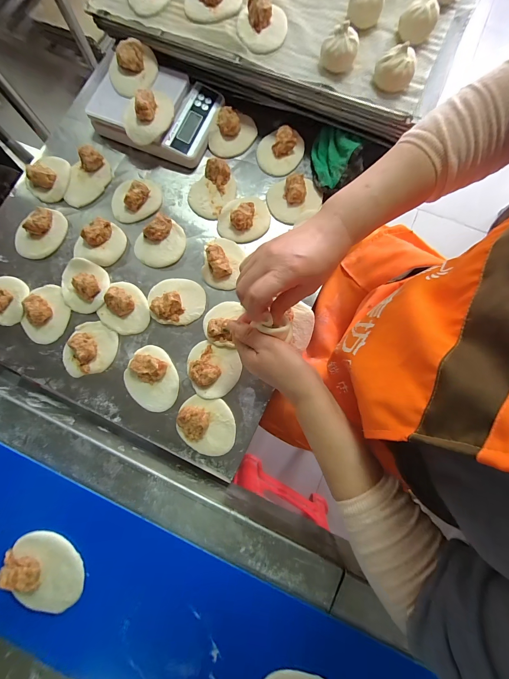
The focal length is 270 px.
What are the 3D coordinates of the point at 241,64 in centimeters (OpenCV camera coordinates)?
(-2.4, -46.0, 47.3)

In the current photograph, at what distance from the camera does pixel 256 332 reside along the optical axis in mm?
311

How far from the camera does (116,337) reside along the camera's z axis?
0.447 meters

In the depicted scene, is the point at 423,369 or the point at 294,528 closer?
the point at 423,369

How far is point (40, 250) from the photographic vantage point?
1.572 ft

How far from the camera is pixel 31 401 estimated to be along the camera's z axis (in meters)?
0.404

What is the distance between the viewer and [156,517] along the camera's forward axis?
1.142 ft

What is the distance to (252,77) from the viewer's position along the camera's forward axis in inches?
19.10

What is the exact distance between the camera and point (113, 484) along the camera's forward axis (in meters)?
0.359

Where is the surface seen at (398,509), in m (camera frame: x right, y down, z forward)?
(0.138, 0.164, 0.255)

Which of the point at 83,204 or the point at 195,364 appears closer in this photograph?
the point at 195,364

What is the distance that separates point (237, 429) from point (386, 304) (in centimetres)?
27.5

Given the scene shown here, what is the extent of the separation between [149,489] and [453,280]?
16.92 inches

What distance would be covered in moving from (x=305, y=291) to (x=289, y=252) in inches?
1.92

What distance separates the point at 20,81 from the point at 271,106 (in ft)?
6.898

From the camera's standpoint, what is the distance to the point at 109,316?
44.8 centimetres

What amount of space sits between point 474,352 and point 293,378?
154 mm

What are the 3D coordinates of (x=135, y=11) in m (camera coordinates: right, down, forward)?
(-0.209, -0.568, 0.489)

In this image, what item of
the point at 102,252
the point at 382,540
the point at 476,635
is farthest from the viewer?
the point at 102,252

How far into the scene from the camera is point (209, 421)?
1.344ft

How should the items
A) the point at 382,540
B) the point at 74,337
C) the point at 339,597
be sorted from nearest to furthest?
1. the point at 382,540
2. the point at 339,597
3. the point at 74,337

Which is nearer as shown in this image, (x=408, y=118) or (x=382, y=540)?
(x=382, y=540)

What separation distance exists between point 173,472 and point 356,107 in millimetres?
639
